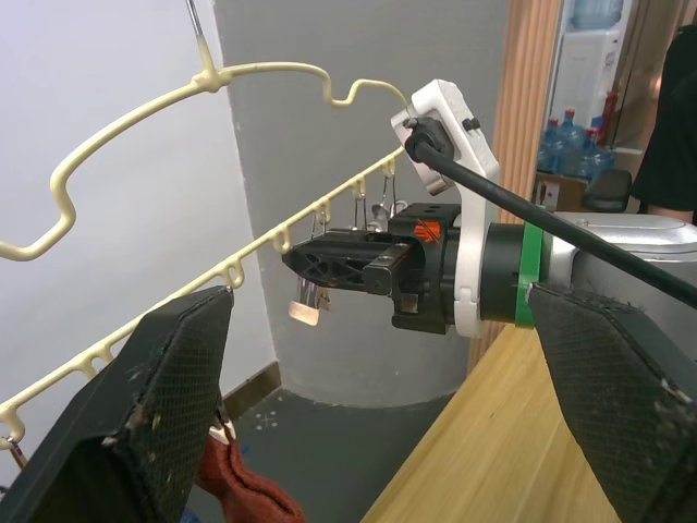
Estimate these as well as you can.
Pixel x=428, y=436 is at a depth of 40 cm.
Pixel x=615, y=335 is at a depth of 7 cm.
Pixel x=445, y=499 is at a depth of 35 cm.
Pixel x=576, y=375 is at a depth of 8 cm.
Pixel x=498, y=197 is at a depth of 14 cm.
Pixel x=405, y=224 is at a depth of 20 cm.
